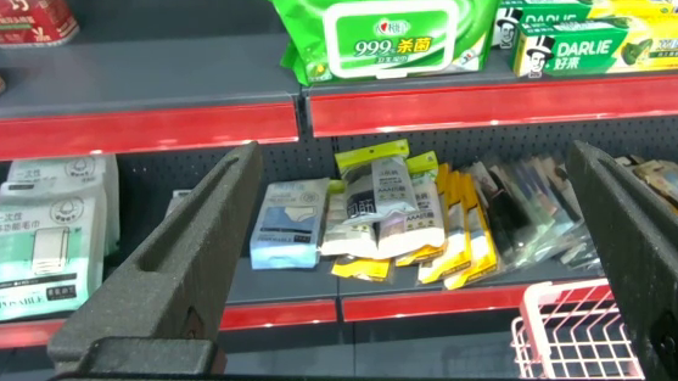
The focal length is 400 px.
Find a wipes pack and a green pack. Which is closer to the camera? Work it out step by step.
Wipes pack: pixel (49, 211), depth ≈ 64.3 cm
Green pack: pixel (387, 12), depth ≈ 32.6 cm
Compare the depths: 32.6 < 64.3
Closer: green pack
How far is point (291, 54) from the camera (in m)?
0.394
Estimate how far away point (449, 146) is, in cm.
80.3
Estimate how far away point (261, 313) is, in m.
0.679
